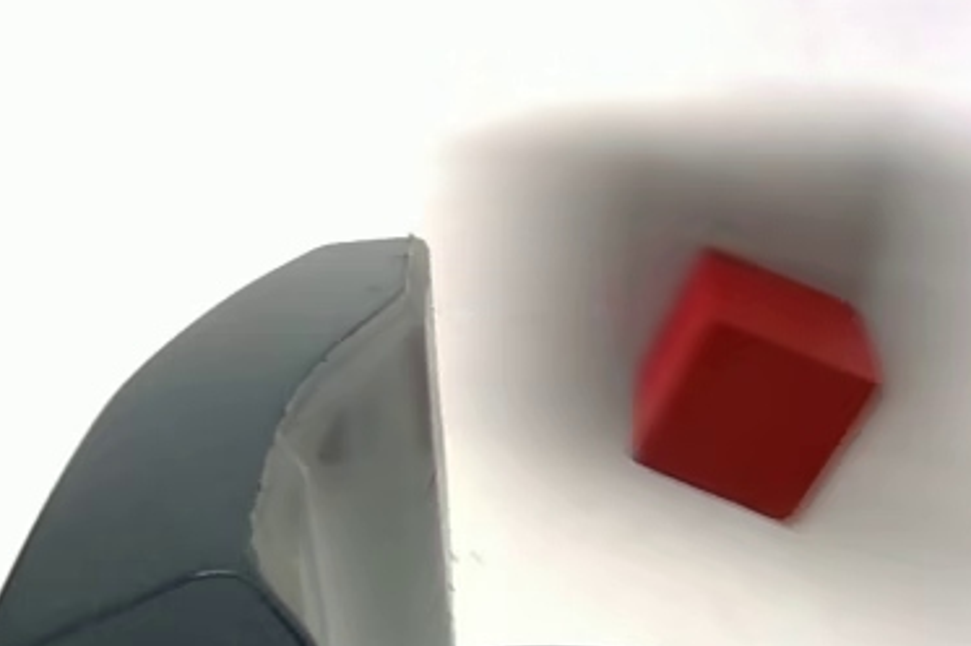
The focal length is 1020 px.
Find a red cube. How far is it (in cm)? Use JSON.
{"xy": [764, 379], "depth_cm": 21.4}
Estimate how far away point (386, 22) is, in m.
0.23
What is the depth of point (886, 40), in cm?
21.3
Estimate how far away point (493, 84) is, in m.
0.23
